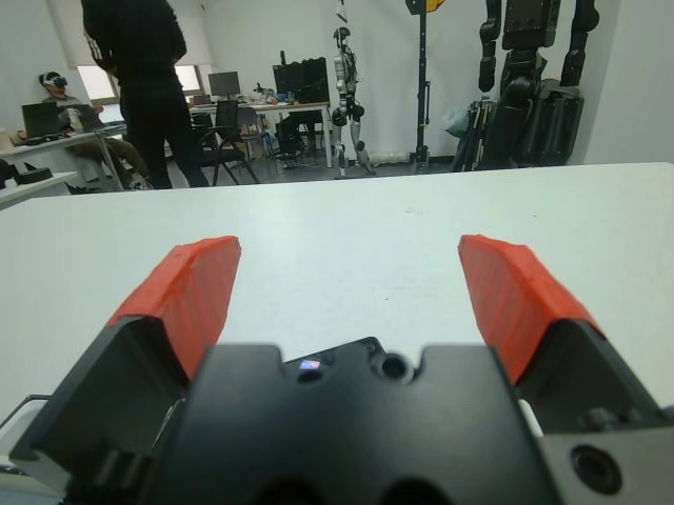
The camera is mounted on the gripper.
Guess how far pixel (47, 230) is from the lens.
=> around 55 cm
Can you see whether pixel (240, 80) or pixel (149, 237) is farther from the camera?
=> pixel (240, 80)
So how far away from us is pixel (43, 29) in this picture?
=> around 272 cm
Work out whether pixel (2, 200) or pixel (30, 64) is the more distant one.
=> pixel (30, 64)
